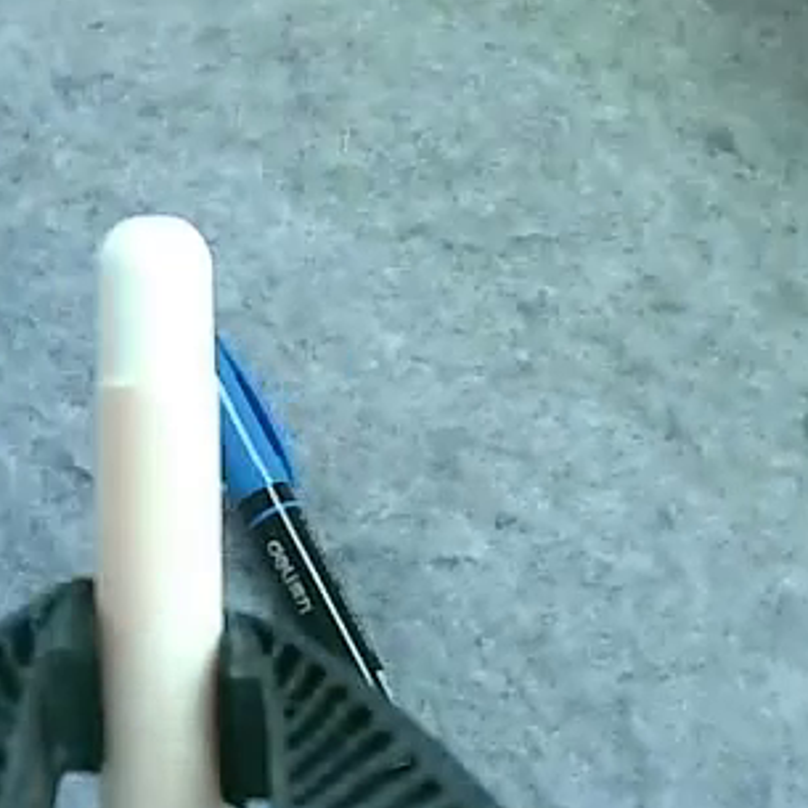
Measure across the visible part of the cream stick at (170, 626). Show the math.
True span ≈ 1.2 cm
Edge pixels: (102, 627), (221, 626)
Span in the image = √((221 − 102)² + (627 − 626)²) = 119 px
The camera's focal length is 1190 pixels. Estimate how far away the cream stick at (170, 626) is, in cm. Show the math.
Depth = focal length × true span ÷ span in the image = 1190 × 1.2 ÷ 119 = 12.0 cm
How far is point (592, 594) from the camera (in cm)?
23.0
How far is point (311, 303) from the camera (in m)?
0.258
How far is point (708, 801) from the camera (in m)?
0.213
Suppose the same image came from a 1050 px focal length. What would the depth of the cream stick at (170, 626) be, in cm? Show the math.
Depth = focal length × true span ÷ span in the image = 1050 × 1.2 ÷ 119 = 10.6 cm
